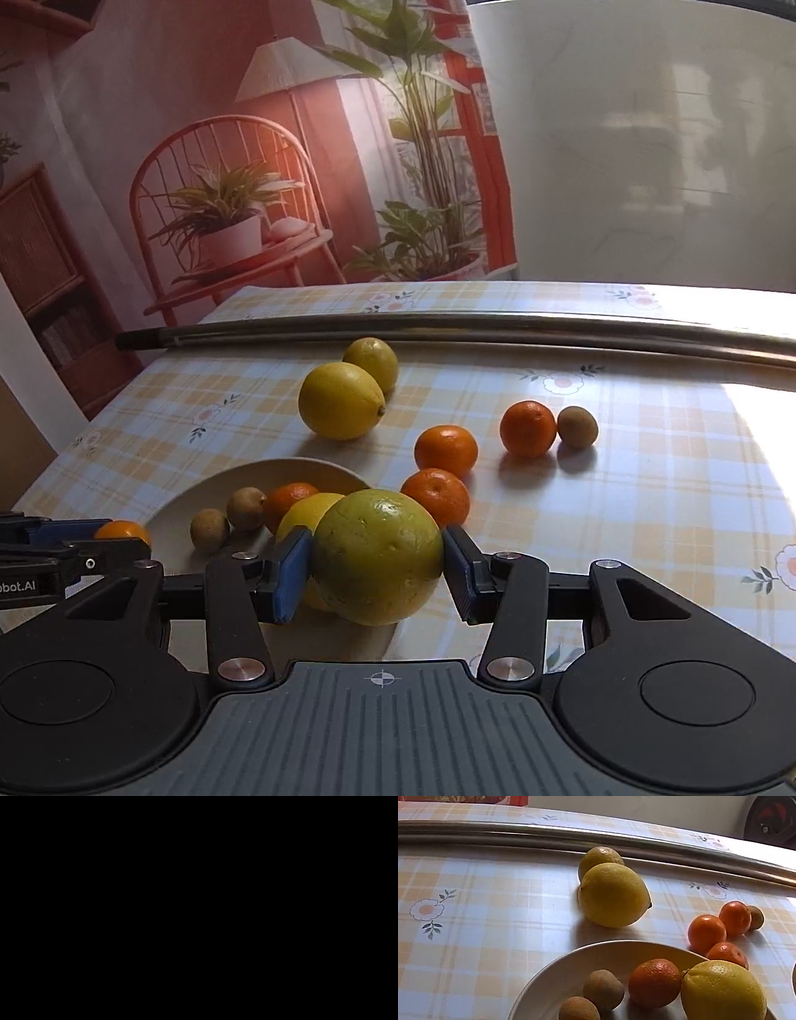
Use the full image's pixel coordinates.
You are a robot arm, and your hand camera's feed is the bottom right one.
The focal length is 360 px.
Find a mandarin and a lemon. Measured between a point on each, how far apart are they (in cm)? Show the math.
Mandarin: pixel (654, 981), depth ≈ 23.7 cm
Lemon: pixel (724, 1002), depth ≈ 21.5 cm
Difference in the image plane ≈ 4.5 cm
Depth difference = 23.7 - 21.5 = 2.2 cm
Straight-line distance = √(difference in the image plane² + depth difference²) = √(4.5² + 2.2²) = 5.0 cm
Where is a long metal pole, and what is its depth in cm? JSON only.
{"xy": [529, 841], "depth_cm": 39.0}
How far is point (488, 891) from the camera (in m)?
0.334
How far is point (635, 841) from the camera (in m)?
0.406
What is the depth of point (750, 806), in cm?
145.1
